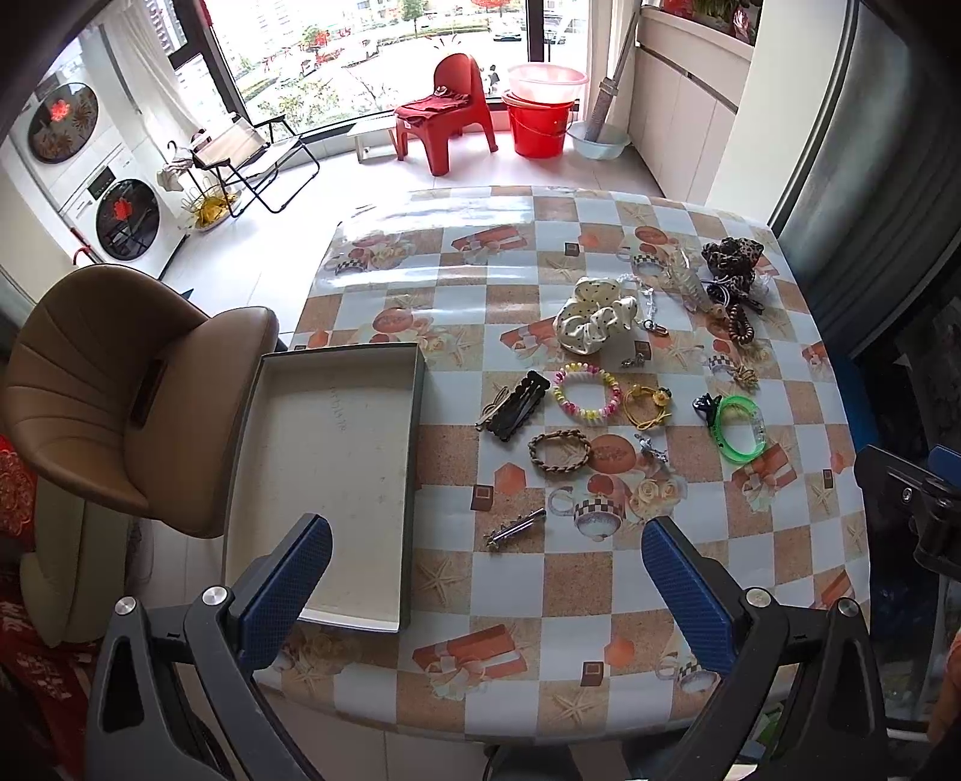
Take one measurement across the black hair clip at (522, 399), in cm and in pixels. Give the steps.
Actual span ~ 7.8 cm
Edges: (495, 434), (542, 376)
Apparent span = sqrt((542 - 495)**2 + (434 - 376)**2) = 75 px
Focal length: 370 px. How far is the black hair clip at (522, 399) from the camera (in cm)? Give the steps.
Distance = focal length * actual span / apparent span = 370 * 7.8 / 75 = 38.5 cm
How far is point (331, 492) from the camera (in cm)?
35.6
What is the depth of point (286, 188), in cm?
162.0
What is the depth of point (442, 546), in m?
0.333
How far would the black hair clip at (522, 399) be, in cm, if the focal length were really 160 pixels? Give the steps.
Distance = focal length * actual span / apparent span = 160 * 7.8 / 75 = 16.6 cm
